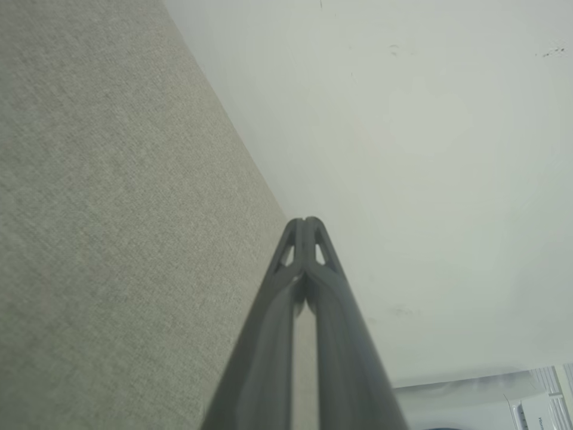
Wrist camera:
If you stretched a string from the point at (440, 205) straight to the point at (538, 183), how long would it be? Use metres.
0.212 metres
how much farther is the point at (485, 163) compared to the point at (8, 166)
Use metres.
0.420 metres
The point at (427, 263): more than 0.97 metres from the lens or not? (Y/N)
N
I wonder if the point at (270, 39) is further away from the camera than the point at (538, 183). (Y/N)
N
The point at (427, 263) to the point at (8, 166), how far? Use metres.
0.800 metres
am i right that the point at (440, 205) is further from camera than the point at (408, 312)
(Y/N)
N
